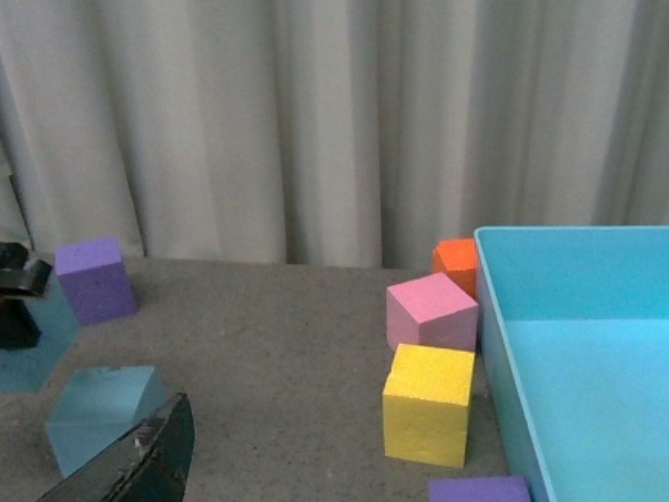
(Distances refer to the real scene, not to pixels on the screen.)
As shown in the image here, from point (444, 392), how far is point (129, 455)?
0.354 meters

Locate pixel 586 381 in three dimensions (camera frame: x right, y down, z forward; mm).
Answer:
(217, 112, 505)

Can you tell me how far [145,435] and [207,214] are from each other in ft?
2.079

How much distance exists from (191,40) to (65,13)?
0.393ft

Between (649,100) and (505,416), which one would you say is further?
(649,100)

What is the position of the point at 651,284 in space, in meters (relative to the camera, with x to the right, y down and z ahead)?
(0.305, 0.032, 0.565)

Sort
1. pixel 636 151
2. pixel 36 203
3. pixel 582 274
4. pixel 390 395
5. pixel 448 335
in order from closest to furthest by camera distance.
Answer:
pixel 390 395 → pixel 448 335 → pixel 582 274 → pixel 636 151 → pixel 36 203

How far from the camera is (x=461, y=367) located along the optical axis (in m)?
0.436

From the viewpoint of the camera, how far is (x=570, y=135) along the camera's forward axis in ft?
2.027

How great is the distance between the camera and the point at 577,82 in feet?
1.936

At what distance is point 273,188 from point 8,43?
0.938 ft

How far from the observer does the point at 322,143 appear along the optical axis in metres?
0.639

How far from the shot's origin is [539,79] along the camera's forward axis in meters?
0.637

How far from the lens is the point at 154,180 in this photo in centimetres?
71.2

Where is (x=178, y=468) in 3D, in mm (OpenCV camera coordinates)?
(-24, 34, 94)

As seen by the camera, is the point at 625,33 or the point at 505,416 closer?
the point at 505,416

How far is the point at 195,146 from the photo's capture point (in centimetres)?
66.5

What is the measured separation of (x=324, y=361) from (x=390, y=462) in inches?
5.28

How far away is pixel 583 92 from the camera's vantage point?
58.8 centimetres

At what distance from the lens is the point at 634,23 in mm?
538

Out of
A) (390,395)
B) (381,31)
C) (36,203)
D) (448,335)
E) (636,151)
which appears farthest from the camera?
(36,203)

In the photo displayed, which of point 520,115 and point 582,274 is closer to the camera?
point 582,274

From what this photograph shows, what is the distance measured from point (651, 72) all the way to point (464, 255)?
273 millimetres
